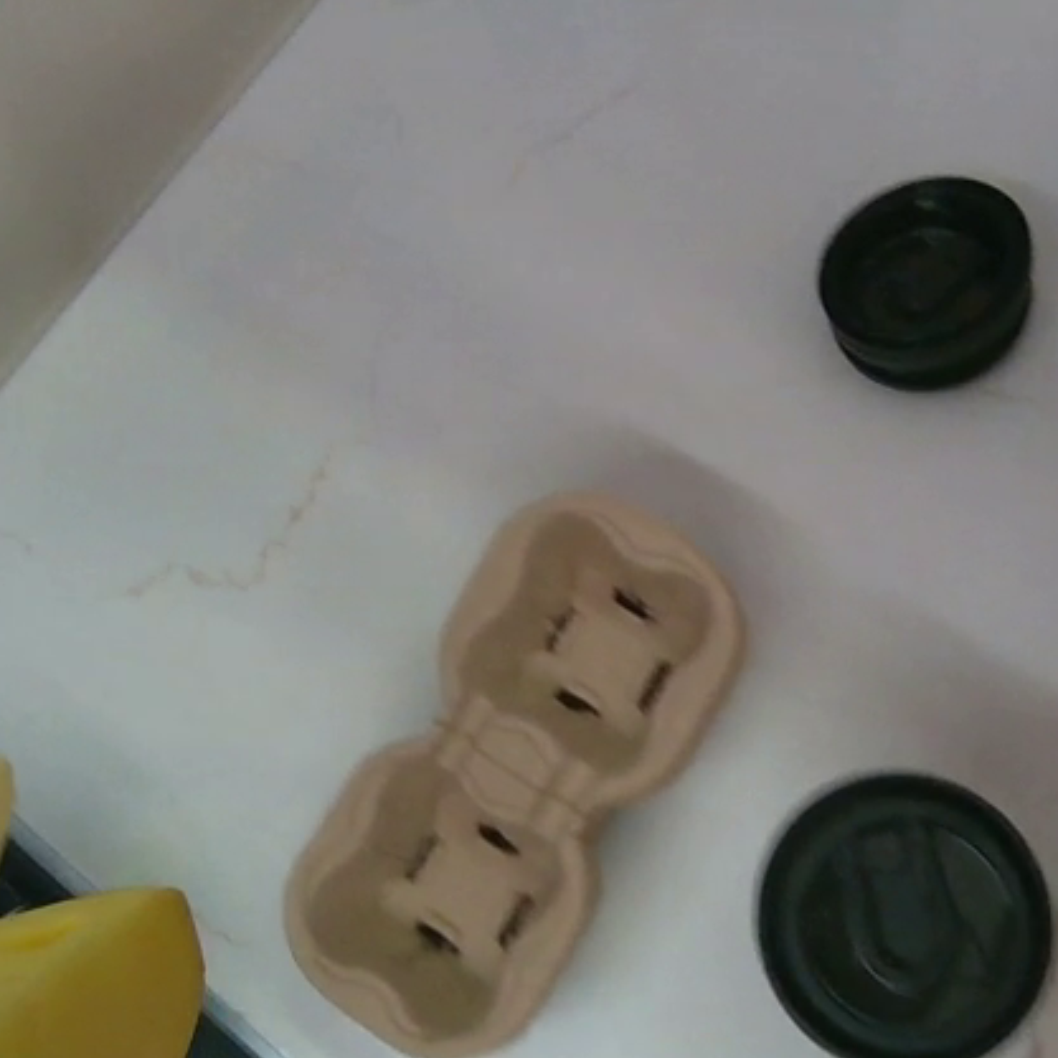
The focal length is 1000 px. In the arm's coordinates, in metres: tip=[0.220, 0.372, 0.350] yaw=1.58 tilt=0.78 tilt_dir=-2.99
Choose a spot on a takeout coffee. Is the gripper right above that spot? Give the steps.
Takeout coffee: pixel (901, 919)
Going straight down, the gripper lands at: (760, 909)
Gap right in the picture ≈ 0.041 m
Gap up in the picture ≈ -0.002 m
Picture right, in the arm's axes = (cos(yaw), sin(yaw)) = (cos(1.58), sin(1.58)) = (-0.009, 1.000)
Picture up, in the arm's axes = (-sin(yaw), cos(yaw)) = (-1.000, -0.009)
Move = gap right * picture right + gap up * picture up = 0.041 * (-0.009, 1.000) + (-0.002) * (-1.000, -0.009) = (0.002, 0.041) m
New position = tip + move = (0.220, 0.372) + (0.002, 0.041) = (0.222, 0.413) m
Distance to move = sqrt(0.002^2 + 0.041^2) = 0.041 m
Lined up (within 0.02 m)? 0.041 >= 0.02, so no
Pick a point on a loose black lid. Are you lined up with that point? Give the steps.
Loose black lid: pixel (927, 285)
Going straight down, the gripper lands at: (760, 909)
Gap right in the picture ≈ 0.076 m
Gap up in the picture ≈ 0.262 m
Picture right, in the arm's axes = (cos(yaw), sin(yaw)) = (cos(1.58), sin(1.58)) = (-0.009, 1.000)
Picture up, in the arm's axes = (-sin(yaw), cos(yaw)) = (-1.000, -0.009)
Move = gap right * picture right + gap up * picture up = 0.076 * (-0.009, 1.000) + 0.262 * (-1.000, -0.009) = (-0.263, 0.074) m
New position = tip + move = (0.220, 0.372) + (-0.263, 0.074) = (-0.043, 0.446) m
Distance to move = sqrt((-0.263)^2 + 0.074^2) = 0.273 m
Lined up (within 0.02 m)? 0.273 >= 0.02, so no
